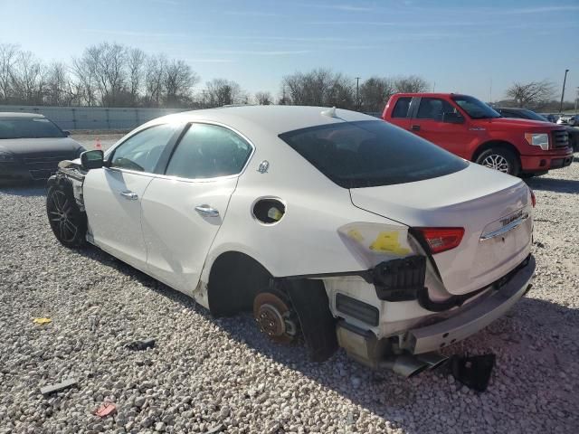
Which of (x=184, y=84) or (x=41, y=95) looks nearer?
(x=41, y=95)

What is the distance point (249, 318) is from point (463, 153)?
726cm

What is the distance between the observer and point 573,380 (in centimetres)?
259

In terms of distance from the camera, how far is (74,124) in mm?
37344

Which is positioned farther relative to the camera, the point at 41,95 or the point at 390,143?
the point at 41,95

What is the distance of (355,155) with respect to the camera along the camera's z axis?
2764mm

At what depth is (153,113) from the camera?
44.5 metres

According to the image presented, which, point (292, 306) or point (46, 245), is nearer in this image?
point (292, 306)

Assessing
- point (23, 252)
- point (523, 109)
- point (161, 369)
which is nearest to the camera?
point (161, 369)

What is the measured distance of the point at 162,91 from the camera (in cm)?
7050

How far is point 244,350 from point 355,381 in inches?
31.3

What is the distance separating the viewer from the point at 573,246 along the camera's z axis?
495 centimetres

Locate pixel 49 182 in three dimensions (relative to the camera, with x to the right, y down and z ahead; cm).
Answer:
(-279, -40, 501)

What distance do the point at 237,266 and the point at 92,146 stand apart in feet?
63.5

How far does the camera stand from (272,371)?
273 cm

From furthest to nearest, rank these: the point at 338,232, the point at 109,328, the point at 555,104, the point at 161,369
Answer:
the point at 555,104 > the point at 109,328 > the point at 161,369 > the point at 338,232

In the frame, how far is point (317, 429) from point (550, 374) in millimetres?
1506

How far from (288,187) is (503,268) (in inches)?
53.0

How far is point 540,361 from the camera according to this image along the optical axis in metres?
2.77

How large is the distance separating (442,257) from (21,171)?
896 centimetres

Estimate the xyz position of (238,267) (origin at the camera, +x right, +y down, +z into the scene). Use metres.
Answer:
(-0.36, 0.35, 3.03)

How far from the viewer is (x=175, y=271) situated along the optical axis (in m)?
3.25

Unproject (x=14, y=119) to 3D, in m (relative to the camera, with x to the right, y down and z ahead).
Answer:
(-6.34, -2.25, 9.98)
